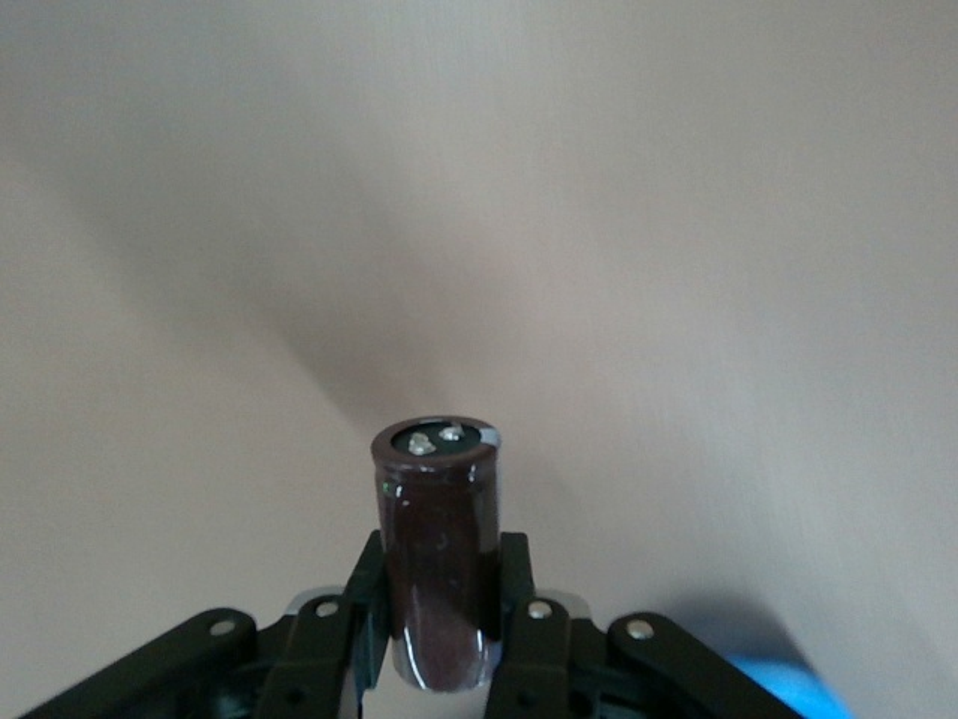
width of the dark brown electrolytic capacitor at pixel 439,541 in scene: 25 millimetres
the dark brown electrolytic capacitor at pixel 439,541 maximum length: 61 millimetres
